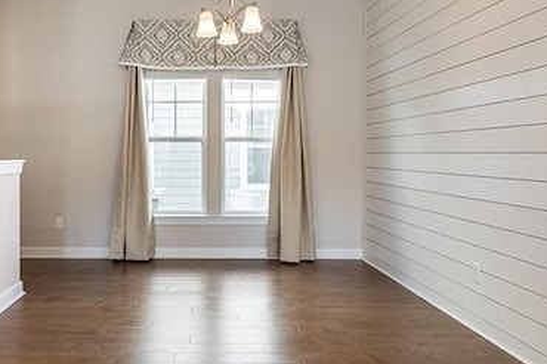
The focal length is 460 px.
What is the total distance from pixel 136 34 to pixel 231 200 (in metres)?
1.97

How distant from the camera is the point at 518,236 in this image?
2728 millimetres

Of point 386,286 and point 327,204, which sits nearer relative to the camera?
point 386,286

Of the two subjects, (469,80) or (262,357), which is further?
(469,80)

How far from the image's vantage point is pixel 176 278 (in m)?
3.99

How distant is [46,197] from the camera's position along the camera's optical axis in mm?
4524

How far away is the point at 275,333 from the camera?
290 cm

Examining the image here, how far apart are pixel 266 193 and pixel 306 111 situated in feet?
3.10

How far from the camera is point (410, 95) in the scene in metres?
3.88

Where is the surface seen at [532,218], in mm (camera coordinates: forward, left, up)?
(2615, -1299, -178)

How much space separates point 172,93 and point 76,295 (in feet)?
7.44

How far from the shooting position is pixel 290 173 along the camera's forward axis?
475 centimetres

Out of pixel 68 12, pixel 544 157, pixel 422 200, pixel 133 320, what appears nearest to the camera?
pixel 544 157

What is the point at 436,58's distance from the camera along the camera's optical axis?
347 cm

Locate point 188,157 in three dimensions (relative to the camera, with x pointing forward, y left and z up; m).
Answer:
(4.79, 0.91, 0.26)

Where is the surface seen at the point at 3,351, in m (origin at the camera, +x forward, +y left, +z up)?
(2.41, 1.50, -0.95)

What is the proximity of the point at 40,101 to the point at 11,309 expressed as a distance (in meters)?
2.32

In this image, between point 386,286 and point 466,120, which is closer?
point 466,120

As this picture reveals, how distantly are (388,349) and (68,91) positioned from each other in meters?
3.75

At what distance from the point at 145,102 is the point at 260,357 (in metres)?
3.00

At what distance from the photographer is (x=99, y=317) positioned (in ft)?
9.79

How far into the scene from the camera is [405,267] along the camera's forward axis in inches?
160

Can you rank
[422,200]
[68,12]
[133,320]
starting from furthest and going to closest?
[68,12], [422,200], [133,320]
